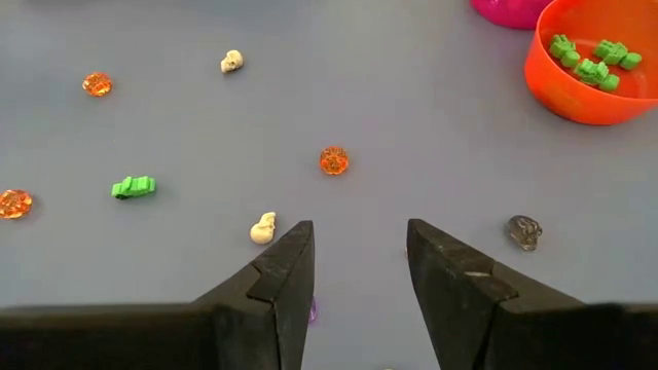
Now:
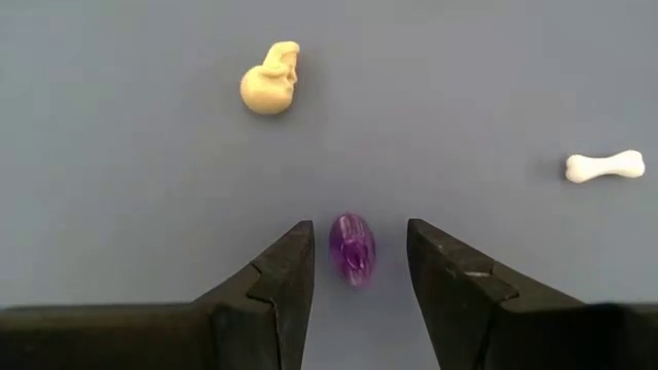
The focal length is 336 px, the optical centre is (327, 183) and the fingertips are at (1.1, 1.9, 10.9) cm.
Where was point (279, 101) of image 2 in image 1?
[266, 237]
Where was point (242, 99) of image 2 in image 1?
[251, 238]
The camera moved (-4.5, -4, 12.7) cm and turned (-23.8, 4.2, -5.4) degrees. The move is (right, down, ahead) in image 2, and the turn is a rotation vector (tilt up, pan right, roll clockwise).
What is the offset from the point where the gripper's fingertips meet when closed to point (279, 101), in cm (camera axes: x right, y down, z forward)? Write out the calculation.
In image 1: (266, 237)
Lens distortion: small
Corrected for the turn = (266, 237) rotated by (23.8, -4.2, 5.4) degrees = (240, 87)
Disparity in x = 240 - 279 = -39 px
Pixels from centre = 240 - 327 = -87 px
Depth = (focal length * move right - pixels from centre * move ahead) / disparity = (336 * (-4.5) - (-87) * 12.7) / (-39) = (-1512 - (-1104.9)) / (-39) = -407.1 / (-39) = 10.4 cm
Right of the camera = (x - centre x) * depth / focal length = (279 - 327) * 10.4 / 336 = -1.5 cm
Down from the camera = (y - centre y) * depth / focal length = (101 - 183) * 10.4 / 336 = -2.5 cm
Offset = (right, down, depth) - fingertips = (-1.5, -2.5, 10.4) - (1.1, 1.9, 10.9) = (-2.6, -4.4, -0.5) cm
Would closing now pinch that exact spot? no
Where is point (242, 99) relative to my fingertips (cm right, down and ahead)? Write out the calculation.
In image 1: (251, 238)
Lens distortion: small
Corrected for the turn = (251, 238) rotated by (23.8, -4.2, 5.4) degrees = (224, 87)
Disparity in x = 224 - 242 = -18 px
Pixels from centre = 224 - 327 = -103 px
Depth = (focal length * move right - pixels from centre * move ahead) / disparity = (336 * (-4.5) - (-103) * 12.7) / (-18) = (-1512 - (-1308.1)) / (-18) = -203.9 / (-18) = 11.3 cm
Right of the camera = (x - centre x) * depth / focal length = (242 - 327) * 11.3 / 336 = -2.9 cm
Down from the camera = (y - centre y) * depth / focal length = (99 - 183) * 11.3 / 336 = -2.8 cm
Offset = (right, down, depth) - fingertips = (-2.9, -2.8, 11.3) - (1.1, 1.9, 10.9) = (-4.0, -4.7, 0.4) cm
Would closing now pinch that exact spot? no
